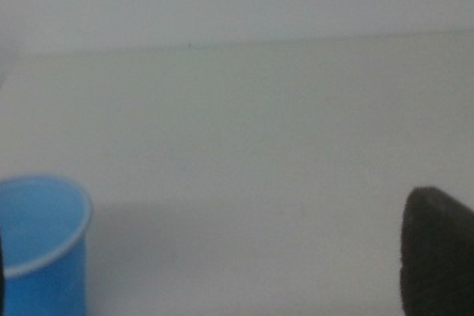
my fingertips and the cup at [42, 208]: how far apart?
0.228 m
